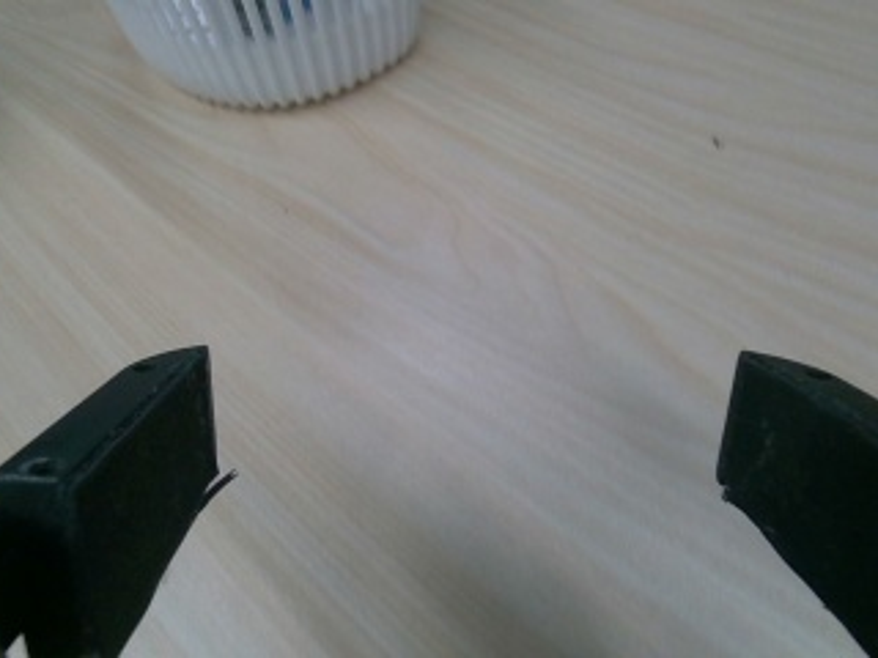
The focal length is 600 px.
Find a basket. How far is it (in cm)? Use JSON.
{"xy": [267, 47], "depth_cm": 22.5}
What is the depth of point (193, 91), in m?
0.255
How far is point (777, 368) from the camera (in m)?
0.084
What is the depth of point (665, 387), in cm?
16.8
